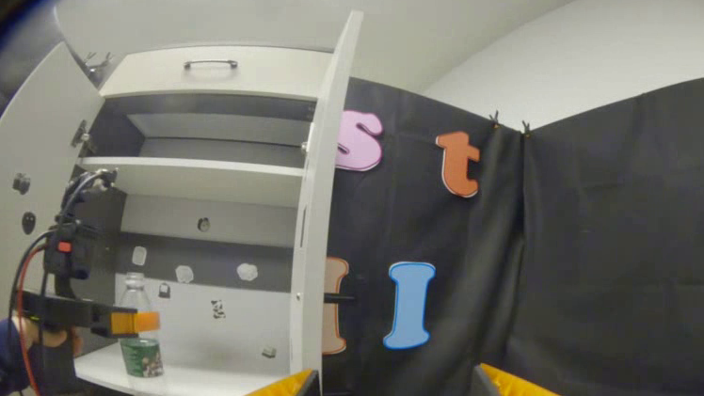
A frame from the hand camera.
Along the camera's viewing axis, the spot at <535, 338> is 0.745 m out.
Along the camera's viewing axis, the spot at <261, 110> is 0.559 m out.
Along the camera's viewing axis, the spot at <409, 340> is 0.804 m out.
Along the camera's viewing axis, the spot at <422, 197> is 0.907 m out.
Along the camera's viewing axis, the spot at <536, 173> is 0.969 m out.
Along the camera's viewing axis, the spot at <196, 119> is 0.590 m out.
